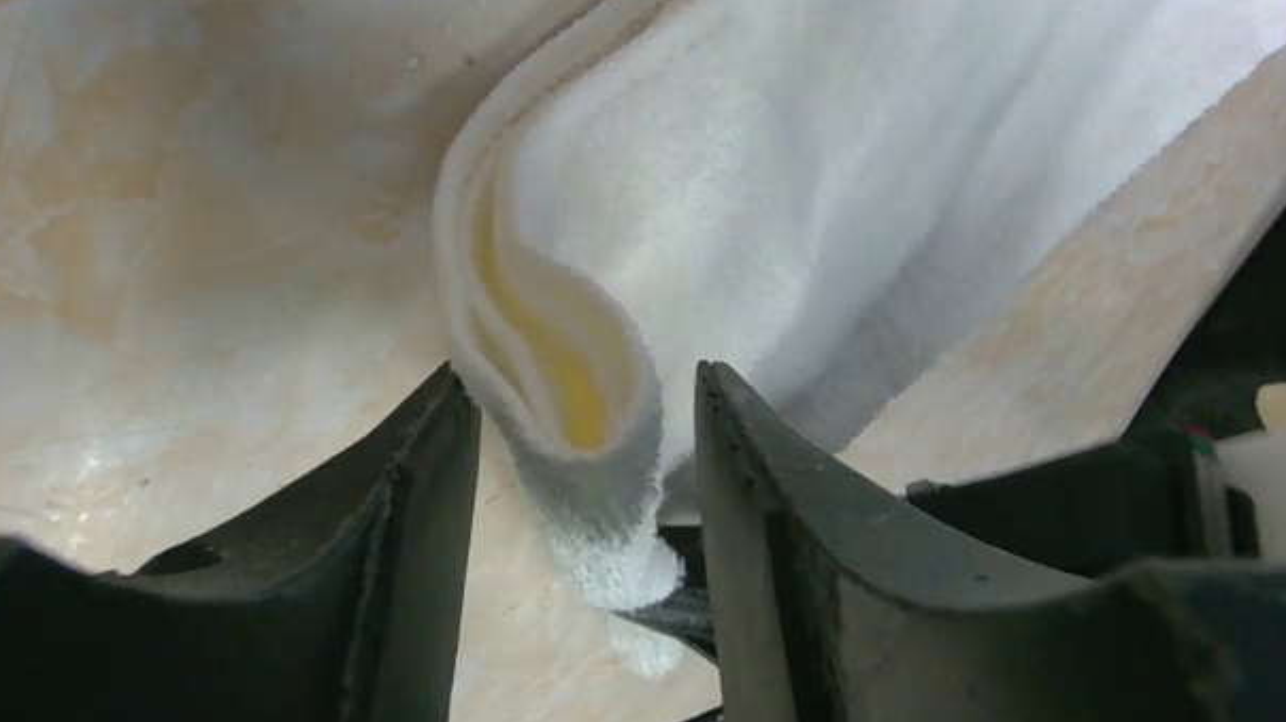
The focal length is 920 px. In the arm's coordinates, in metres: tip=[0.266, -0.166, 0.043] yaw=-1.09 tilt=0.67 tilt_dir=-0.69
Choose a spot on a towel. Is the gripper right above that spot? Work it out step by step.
Towel: at (780, 165)
Going straight down, the gripper lands at: (586, 385)
Offset right in the image ≈ 0.060 m
Offset up in the image ≈ 0.013 m
Image right, in the arm's axes = (cos(yaw), sin(yaw)) = (cos(-1.09), sin(-1.09)) = (0.462, -0.887)
Image up, in the arm's axes = (-sin(yaw), cos(yaw)) = (0.887, 0.462)
Move = offset right × image right + offset up × image up = 0.060 × (0.462, -0.887) + 0.013 × (0.887, 0.462) = (0.039, -0.047) m
Target = tip + move = (0.266, -0.166) + (0.039, -0.047) = (0.305, -0.213) m
Distance to move = √(0.039² + (-0.047)²) = 0.061 m
Lined up (within 0.02 m)? 0.061 ≥ 0.02, so no
